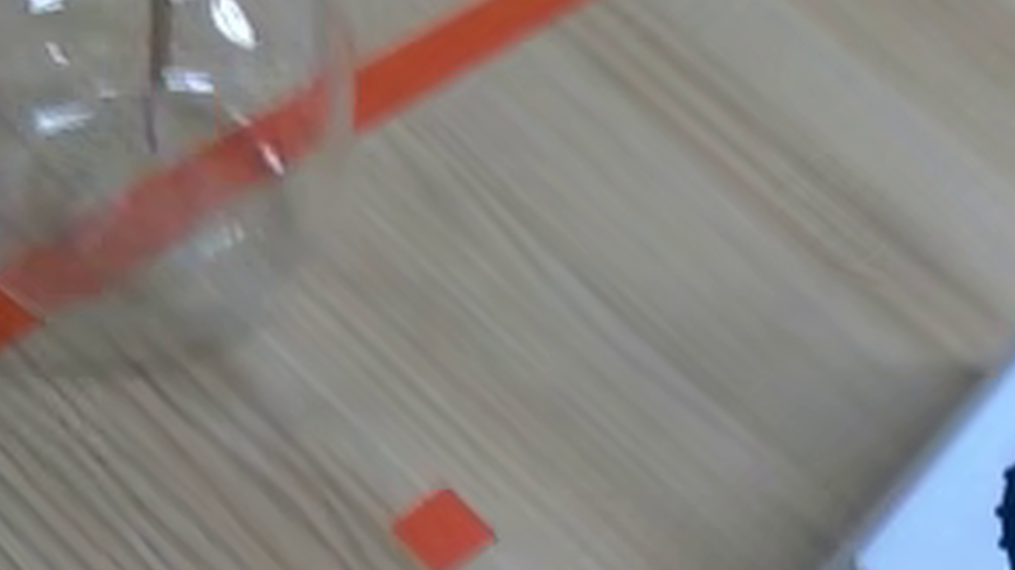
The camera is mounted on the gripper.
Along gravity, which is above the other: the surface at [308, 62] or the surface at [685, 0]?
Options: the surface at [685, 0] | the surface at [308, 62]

the surface at [308, 62]

